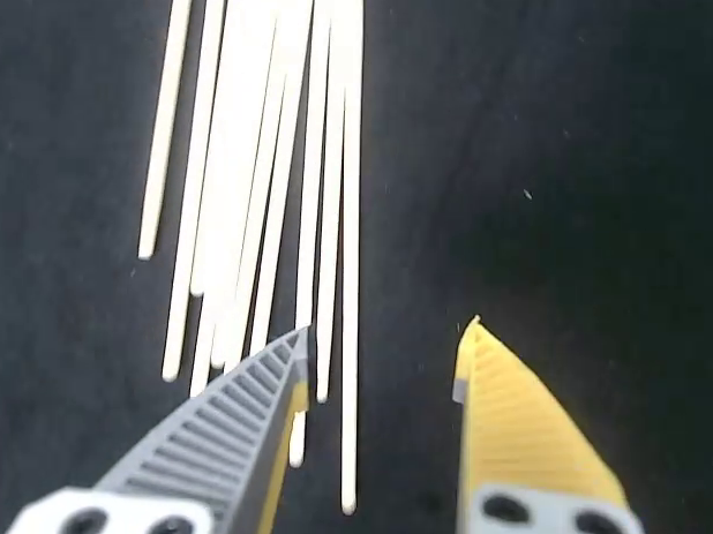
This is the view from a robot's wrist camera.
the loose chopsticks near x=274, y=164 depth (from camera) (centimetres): 18.9
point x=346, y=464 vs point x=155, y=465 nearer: point x=155, y=465
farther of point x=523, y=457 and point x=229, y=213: point x=229, y=213
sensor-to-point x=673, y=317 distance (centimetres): 19.8
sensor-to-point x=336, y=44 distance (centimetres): 18.1
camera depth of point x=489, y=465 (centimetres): 8.6
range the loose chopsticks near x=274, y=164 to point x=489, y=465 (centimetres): 13.4
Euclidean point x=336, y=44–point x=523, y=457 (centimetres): 14.7
